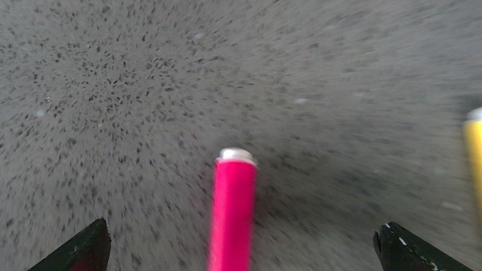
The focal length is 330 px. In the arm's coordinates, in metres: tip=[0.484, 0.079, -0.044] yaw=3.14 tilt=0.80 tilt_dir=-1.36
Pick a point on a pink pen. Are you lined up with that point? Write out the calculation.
Pink pen: pixel (228, 235)
Where the gripper would land if lowered straight down: (248, 230)
Gap right in the picture ≈ -0.007 m
Gap up in the picture ≈ -0.002 m
Picture right, in the arm's axes = (cos(yaw), sin(yaw)) = (cos(3.14), sin(3.14)) = (-1.000, 0.002)
Picture up, in the arm's axes = (-sin(yaw), cos(yaw)) = (-0.002, -1.000)
Move = gap right × picture right + gap up × picture up = -0.007 × (-1.000, 0.002) + (-0.002) × (-0.002, -1.000) = (0.007, 0.002) m
Target = tip + move = (0.484, 0.079) + (0.007, 0.002) = (0.491, 0.081) m
Length of the move = √(0.007² + 0.002²) = 0.007 m
Lined up (within 0.02 m)? 0.007 < 0.02, so yes
